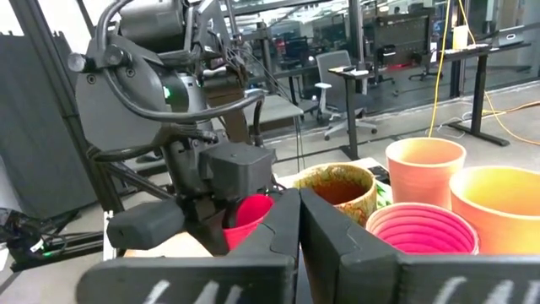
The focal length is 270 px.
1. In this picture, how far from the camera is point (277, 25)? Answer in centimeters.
360.3 centimeters.
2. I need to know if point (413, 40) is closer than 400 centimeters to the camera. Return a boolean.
True
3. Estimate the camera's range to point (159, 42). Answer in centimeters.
20.5 centimeters.
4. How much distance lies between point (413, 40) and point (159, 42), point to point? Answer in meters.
2.435 meters.
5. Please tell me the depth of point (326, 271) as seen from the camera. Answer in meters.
0.068 meters.
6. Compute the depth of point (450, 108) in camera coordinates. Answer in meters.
3.841 meters.
